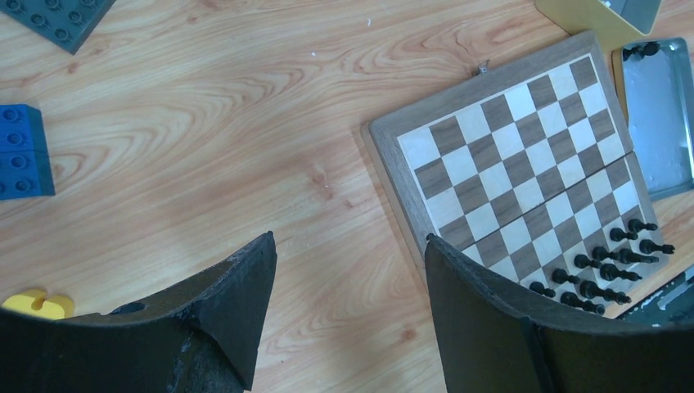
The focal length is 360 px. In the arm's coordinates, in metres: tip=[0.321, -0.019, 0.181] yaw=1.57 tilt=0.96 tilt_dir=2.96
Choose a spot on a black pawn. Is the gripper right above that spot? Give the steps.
Black pawn: pixel (649, 247)
Going straight down, the gripper lands at: (301, 226)
Offset right in the image ≈ 0.388 m
Offset up in the image ≈ -0.021 m
Image right, in the arm's axes = (cos(yaw), sin(yaw)) = (cos(1.57), sin(1.57)) = (0.001, 1.000)
Image up, in the arm's axes = (-sin(yaw), cos(yaw)) = (-1.000, 0.001)
Move = offset right × image right + offset up × image up = 0.388 × (0.001, 1.000) + (-0.021) × (-1.000, 0.001) = (0.021, 0.388) m
New position = tip + move = (0.321, -0.019) + (0.021, 0.388) = (0.342, 0.369) m
Distance to move = √(0.021² + 0.388²) = 0.389 m
Lined up (within 0.02 m)? 0.389 ≥ 0.02, so no
